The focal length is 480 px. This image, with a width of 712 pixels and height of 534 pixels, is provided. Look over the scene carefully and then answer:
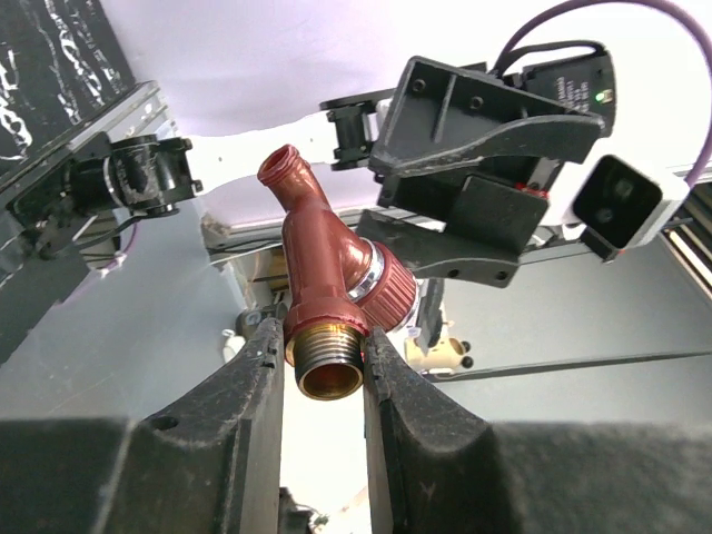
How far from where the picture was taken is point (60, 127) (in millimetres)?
536

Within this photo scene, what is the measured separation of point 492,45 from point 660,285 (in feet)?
10.01

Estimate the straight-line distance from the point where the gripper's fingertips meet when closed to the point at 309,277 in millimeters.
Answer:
18

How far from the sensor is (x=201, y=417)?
72 millimetres

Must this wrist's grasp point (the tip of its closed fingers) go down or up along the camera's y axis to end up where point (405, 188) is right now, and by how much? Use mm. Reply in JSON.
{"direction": "up", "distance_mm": 68}

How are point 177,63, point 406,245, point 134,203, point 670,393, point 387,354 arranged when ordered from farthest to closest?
point 670,393 > point 177,63 > point 134,203 > point 406,245 > point 387,354

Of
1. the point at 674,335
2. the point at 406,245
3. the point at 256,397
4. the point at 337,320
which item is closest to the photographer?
the point at 256,397

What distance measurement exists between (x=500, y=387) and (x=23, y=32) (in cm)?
285.7

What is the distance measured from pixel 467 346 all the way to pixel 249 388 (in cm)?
299.2

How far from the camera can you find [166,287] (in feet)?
2.34

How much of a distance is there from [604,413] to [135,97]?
2805 millimetres

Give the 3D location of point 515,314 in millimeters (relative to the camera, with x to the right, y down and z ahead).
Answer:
(1051, 313, 3225)

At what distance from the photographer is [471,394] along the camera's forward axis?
2.91m

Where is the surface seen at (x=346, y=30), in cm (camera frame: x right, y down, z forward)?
(-1.4, -34.3, 69.7)

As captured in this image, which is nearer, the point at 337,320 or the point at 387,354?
the point at 387,354

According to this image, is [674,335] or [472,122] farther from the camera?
[674,335]

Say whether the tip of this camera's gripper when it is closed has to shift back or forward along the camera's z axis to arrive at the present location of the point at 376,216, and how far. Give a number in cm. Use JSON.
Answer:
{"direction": "forward", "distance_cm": 13.9}

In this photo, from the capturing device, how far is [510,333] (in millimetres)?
3135

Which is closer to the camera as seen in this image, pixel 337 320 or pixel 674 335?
pixel 337 320

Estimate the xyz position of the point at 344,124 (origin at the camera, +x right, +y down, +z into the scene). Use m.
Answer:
(-0.014, -0.161, 0.543)

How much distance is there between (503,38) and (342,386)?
2.321 ft

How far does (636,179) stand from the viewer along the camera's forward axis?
0.26 metres

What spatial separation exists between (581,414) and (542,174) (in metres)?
2.82

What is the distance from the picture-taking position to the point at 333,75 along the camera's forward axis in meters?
0.74

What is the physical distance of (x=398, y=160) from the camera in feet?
0.65

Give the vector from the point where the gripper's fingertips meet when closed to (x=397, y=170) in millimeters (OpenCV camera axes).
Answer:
(26, -58, 45)

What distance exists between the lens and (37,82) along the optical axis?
50.9cm
